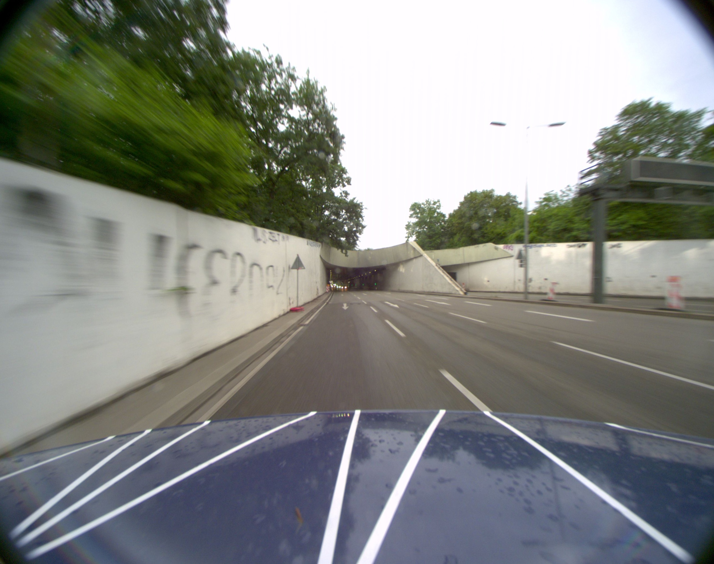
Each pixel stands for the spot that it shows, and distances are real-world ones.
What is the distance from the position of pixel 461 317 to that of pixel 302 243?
1111 centimetres

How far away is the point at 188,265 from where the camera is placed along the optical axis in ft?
15.5

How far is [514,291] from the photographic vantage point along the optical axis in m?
34.4

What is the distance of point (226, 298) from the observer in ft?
20.1

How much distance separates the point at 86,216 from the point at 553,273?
118ft

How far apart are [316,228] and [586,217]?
36.5m

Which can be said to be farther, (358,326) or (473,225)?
(473,225)

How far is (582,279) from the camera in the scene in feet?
82.8

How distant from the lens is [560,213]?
29.0 meters

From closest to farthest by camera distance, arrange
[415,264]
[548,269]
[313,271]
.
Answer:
[313,271], [548,269], [415,264]

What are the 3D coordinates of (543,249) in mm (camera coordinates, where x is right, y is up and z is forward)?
(21968, 4177, 29789)

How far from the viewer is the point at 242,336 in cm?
702

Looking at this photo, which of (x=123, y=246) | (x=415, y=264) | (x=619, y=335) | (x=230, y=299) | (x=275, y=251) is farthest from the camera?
(x=415, y=264)

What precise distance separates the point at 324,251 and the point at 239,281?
29528 millimetres

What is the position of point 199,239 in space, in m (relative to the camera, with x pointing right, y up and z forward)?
(-3.21, 0.92, 5.08)

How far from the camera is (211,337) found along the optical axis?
17.7 feet

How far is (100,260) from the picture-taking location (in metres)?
3.05

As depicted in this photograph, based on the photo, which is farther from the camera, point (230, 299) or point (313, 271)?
point (313, 271)

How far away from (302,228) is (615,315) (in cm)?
2943

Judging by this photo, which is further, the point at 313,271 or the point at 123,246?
the point at 313,271

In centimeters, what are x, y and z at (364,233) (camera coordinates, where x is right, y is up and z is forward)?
(88, 753, 3714)

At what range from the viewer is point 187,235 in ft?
15.4

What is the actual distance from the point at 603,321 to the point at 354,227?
2960 centimetres
